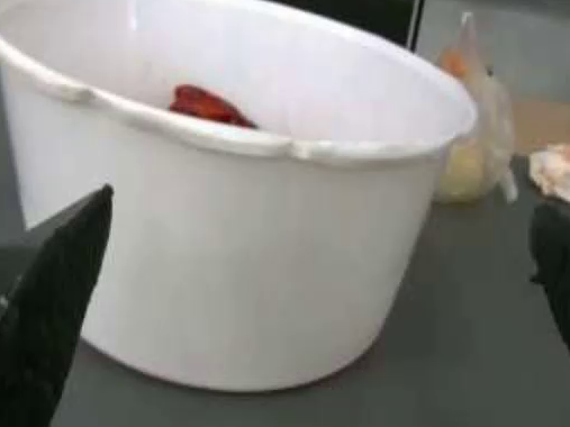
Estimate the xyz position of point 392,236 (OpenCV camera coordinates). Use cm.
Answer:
(4.1, 0.6, 20.6)

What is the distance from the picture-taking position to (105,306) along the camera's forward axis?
200 millimetres

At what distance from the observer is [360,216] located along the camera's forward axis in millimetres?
186

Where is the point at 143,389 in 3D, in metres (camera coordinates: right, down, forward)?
(-0.055, 0.051, 0.210)

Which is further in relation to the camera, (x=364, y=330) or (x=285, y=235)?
(x=364, y=330)

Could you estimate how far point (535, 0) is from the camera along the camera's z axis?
2.980m

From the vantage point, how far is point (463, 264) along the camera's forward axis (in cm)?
34.5

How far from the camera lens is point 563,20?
3.033 meters

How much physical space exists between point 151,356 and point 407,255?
4.42 inches

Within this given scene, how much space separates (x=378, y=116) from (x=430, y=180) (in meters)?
0.105

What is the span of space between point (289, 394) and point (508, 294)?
0.544ft

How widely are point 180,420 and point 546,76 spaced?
132.74 inches

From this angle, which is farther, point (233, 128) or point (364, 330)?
point (364, 330)

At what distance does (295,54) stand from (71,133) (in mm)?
194

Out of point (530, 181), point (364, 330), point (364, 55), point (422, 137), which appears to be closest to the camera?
point (364, 330)

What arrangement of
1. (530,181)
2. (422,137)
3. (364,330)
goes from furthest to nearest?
(530,181)
(422,137)
(364,330)

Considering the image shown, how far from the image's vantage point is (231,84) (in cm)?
34.9

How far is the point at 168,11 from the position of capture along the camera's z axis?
1.103 ft

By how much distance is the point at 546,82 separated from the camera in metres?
3.135

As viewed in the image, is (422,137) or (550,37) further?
(550,37)

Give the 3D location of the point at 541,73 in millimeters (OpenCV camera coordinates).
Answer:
(1462, -600, 3124)

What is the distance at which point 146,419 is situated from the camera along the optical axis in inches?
7.83

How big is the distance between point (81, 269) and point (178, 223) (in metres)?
0.059
